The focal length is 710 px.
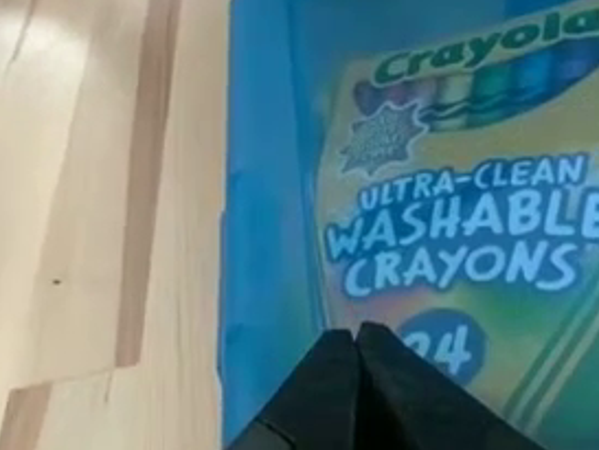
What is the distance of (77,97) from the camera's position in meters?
0.28

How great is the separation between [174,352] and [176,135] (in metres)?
0.09

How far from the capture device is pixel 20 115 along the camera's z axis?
0.29 metres

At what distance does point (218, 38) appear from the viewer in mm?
273

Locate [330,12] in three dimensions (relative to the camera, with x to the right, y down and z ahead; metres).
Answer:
(0.008, -0.055, 0.186)

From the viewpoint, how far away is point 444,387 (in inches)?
3.22

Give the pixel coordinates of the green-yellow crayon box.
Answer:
(499, 194)

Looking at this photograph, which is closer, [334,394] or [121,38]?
[334,394]

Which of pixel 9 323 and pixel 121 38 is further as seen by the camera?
pixel 121 38

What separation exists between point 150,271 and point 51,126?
95mm

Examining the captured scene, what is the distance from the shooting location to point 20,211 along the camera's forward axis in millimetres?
253

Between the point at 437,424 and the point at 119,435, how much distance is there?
0.13 meters

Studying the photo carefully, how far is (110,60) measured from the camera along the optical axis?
28.9cm

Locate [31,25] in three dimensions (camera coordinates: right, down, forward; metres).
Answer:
(-0.124, -0.092, 0.327)

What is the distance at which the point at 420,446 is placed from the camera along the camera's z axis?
69mm

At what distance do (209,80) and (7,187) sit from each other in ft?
0.28

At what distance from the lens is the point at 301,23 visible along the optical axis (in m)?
0.19

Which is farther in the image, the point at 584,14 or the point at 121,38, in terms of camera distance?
the point at 121,38
